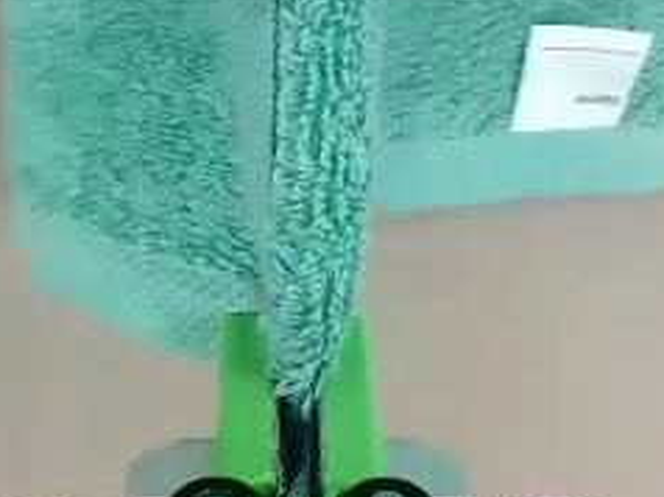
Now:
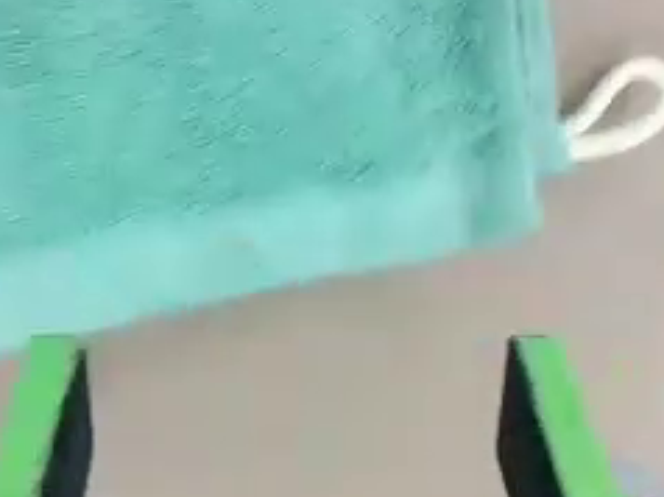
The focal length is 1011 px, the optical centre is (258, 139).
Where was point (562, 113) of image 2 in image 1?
out of view
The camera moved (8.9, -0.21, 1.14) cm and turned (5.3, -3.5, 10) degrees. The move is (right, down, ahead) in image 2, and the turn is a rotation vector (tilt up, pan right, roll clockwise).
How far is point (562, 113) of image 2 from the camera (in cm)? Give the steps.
In image 1: out of view, so can't triangulate
Estimated depth ≈ 24.7 cm
